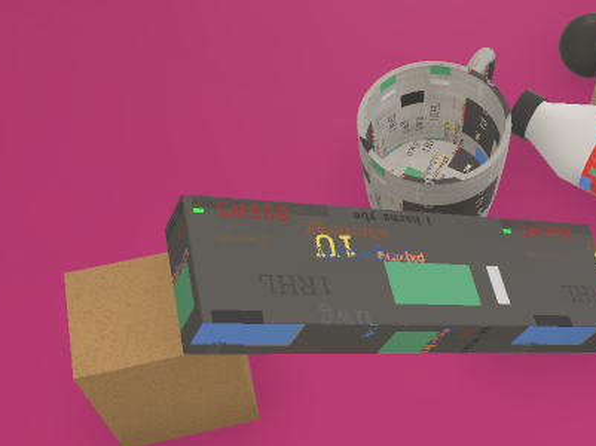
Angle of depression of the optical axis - 58 degrees
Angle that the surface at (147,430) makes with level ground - 90 degrees
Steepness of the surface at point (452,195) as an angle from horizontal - 89 degrees
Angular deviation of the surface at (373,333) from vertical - 0 degrees
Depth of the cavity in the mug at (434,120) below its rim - 6.8 cm
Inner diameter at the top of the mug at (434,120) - 8.2 cm
